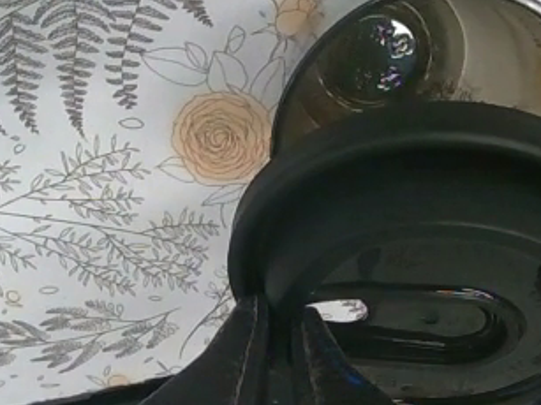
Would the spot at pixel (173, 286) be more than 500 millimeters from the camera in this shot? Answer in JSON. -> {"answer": false}
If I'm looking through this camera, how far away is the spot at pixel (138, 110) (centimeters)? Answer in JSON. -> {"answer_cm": 27}
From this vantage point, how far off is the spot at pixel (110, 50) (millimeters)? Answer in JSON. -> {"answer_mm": 263}
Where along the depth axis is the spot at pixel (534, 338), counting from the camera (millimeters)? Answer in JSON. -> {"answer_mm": 142}
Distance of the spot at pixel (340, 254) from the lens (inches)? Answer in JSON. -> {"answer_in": 5}
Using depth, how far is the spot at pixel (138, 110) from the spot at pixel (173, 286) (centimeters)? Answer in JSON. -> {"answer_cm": 8}
